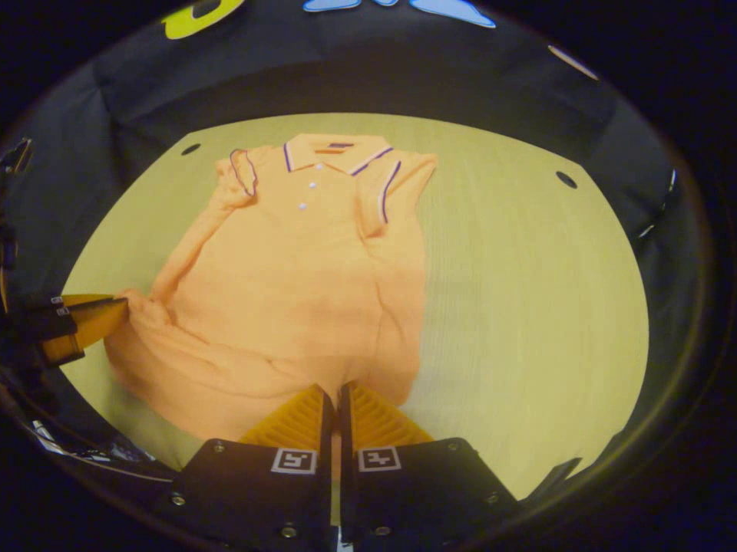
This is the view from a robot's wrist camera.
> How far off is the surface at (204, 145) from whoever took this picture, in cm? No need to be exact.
The camera is 43 centimeters from the surface at (204, 145).
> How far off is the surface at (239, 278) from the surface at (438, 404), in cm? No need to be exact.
roughly 23 centimeters
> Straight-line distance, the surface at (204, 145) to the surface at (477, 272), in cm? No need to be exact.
roughly 66 centimeters
